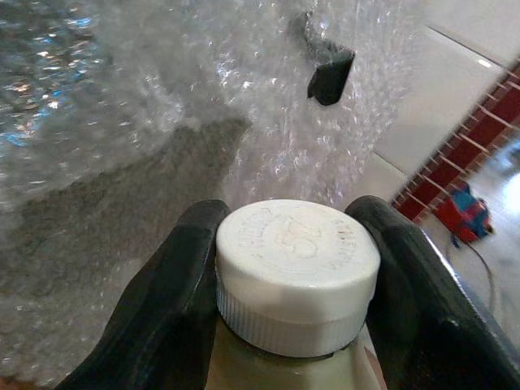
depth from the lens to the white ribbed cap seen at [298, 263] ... 0.066 meters
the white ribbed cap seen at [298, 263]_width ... 0.032 meters
